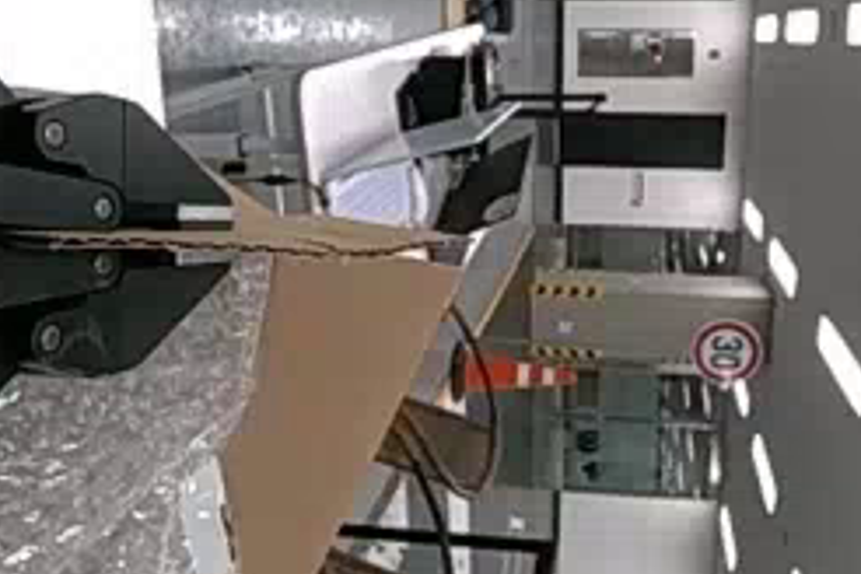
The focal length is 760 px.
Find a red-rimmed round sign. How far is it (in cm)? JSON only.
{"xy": [729, 341], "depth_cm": 523.5}
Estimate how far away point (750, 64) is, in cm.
974.7
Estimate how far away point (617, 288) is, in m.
8.414
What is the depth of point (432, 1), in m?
4.102
